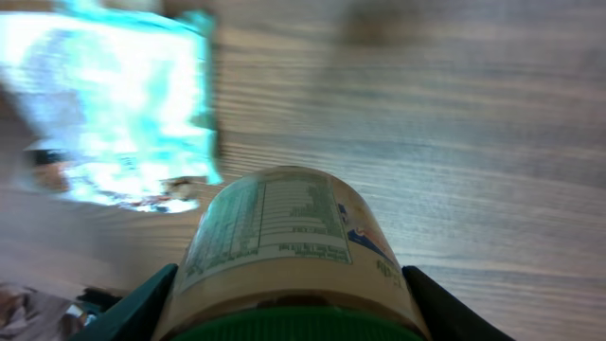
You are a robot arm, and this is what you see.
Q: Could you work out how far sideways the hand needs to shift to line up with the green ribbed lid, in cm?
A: 0.4cm to the right
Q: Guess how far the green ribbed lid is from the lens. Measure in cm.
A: Approx. 5.6cm
